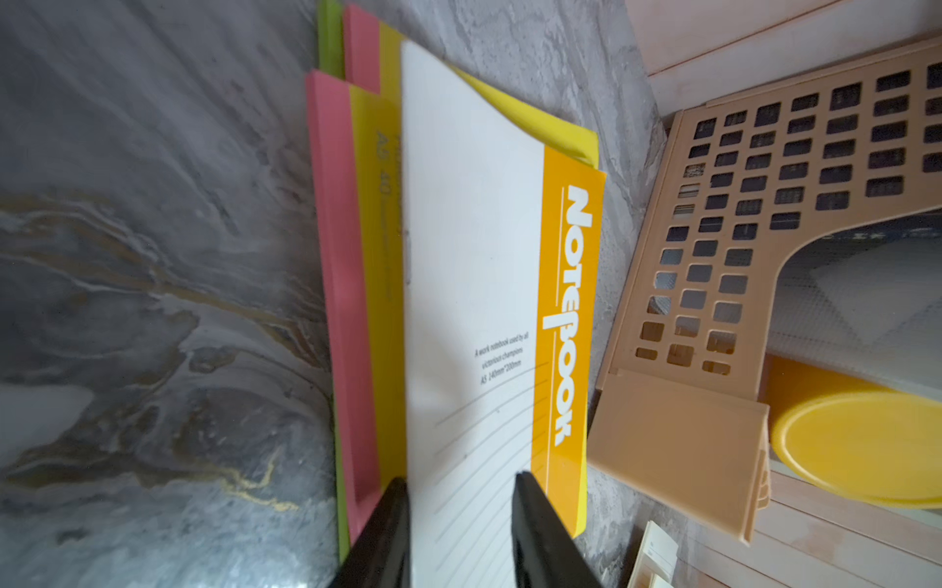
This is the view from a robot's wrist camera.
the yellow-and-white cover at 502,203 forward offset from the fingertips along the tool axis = 5.0 cm.
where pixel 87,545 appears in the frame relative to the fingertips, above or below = Below.
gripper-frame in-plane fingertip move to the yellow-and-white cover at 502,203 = 1.3 cm to the right; 6.5 cm up.
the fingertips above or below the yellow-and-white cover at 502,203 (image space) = Below.
